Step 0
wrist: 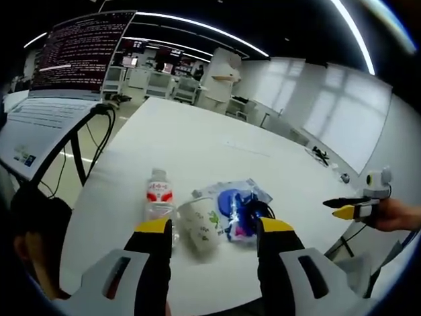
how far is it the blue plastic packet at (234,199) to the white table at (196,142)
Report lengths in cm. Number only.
31.1
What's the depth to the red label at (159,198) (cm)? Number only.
21.9
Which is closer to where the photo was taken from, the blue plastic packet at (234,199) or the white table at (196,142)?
blue plastic packet
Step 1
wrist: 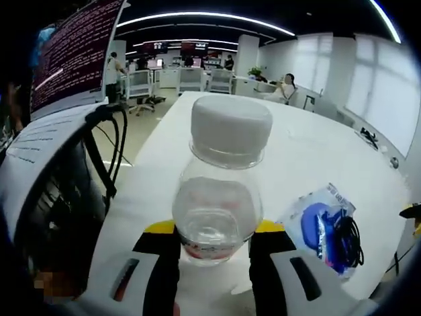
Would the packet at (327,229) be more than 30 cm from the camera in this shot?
No.
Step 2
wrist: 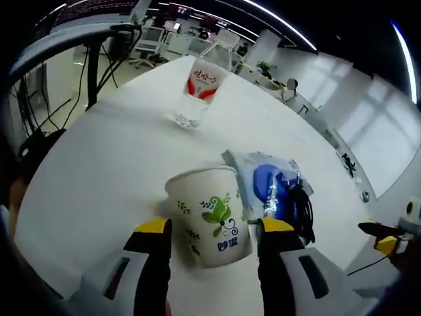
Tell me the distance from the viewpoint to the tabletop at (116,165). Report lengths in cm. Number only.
14.8
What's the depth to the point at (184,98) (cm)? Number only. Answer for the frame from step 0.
300.2
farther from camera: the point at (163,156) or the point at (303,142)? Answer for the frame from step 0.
point at (303,142)
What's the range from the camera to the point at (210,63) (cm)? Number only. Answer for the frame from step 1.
521.2
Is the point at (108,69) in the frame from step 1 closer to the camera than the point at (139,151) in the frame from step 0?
No.
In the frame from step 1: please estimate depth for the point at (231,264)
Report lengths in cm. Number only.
14.3
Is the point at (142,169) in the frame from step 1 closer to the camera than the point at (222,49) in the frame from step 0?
Yes.
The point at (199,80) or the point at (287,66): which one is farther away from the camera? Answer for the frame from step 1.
point at (287,66)
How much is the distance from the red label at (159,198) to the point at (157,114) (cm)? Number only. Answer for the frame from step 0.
58.6
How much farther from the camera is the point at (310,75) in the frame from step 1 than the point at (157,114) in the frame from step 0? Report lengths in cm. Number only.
182.9
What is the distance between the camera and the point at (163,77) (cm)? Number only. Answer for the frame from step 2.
37.0
